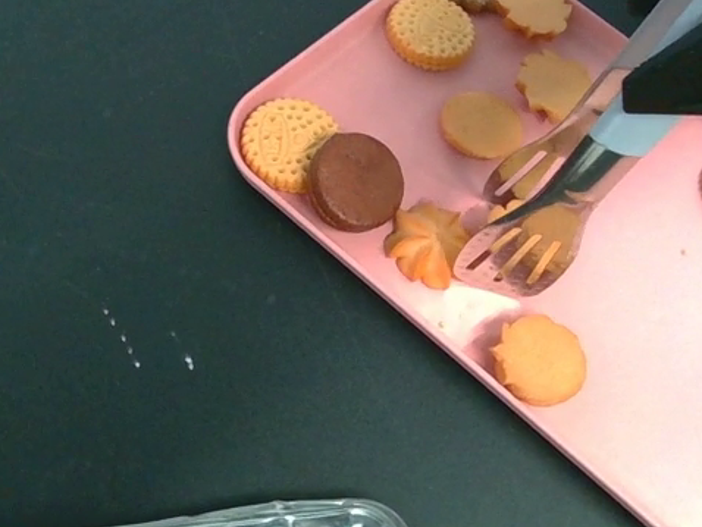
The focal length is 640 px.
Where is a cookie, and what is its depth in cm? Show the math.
Location: (431, 30)
Edge pixels: (387, 18), (472, 47)
Size in pixels = sqrt((472 - 387)^2 + (47 - 18)^2) = 90 px
Physical size ≈ 4.7 cm
Depth = focal length * physical size / size in pixels = 640 * 4.7 / 90 = 33.4 cm
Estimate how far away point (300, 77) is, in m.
0.32
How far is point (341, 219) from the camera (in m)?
0.28
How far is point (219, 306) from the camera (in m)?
0.27
